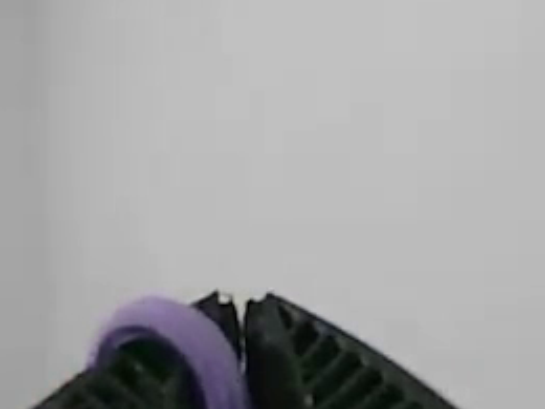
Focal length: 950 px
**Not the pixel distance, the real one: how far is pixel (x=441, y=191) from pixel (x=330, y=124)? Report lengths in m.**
The real-world distance between pixel (x=441, y=191) and pixel (x=330, y=124) is approximately 0.177 m.

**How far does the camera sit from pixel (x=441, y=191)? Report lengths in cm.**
Relative to the camera, pixel (x=441, y=191) sits at a depth of 73.7 cm.

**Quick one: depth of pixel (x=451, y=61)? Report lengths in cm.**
In camera coordinates, pixel (x=451, y=61) has a depth of 72.1 cm.

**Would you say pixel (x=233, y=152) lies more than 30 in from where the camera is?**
Yes.

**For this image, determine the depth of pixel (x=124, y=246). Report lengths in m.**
The camera sees pixel (x=124, y=246) at a depth of 1.359 m.

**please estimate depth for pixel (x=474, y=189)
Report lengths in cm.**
The depth of pixel (x=474, y=189) is 70.1 cm.

